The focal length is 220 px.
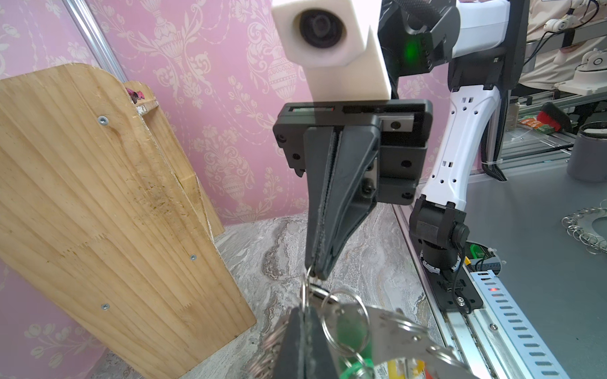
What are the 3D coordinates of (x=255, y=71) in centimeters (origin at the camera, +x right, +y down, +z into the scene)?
(-13.3, -30.8, 62.8)

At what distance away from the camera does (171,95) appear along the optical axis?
0.683 metres

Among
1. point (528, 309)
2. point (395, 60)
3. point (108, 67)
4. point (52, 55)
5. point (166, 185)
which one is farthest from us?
point (108, 67)

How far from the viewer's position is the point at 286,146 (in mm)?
165

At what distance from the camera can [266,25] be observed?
575 millimetres

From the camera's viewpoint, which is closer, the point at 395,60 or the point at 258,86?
the point at 395,60

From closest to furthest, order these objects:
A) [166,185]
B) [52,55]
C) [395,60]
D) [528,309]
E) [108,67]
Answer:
[395,60] < [166,185] < [528,309] < [52,55] < [108,67]

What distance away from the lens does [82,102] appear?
0.253m

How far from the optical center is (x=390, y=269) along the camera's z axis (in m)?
0.492

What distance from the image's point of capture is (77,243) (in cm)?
29.1

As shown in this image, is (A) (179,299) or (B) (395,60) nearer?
(B) (395,60)

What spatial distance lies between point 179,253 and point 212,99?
1.575ft

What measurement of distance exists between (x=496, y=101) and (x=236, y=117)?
62.2 cm

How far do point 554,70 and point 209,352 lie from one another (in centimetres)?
162.6

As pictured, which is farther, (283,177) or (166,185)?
(283,177)

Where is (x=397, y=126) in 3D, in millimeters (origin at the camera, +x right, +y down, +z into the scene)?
(59, -37, 141)

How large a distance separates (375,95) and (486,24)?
0.300m

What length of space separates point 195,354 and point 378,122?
507 mm

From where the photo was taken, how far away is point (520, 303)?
0.373 metres

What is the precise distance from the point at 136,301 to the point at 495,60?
654 mm

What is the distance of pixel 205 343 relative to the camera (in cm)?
43.1

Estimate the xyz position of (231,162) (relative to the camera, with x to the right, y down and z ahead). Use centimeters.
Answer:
(-24.7, -8.6, 77.3)

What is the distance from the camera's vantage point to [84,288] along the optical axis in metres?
0.309
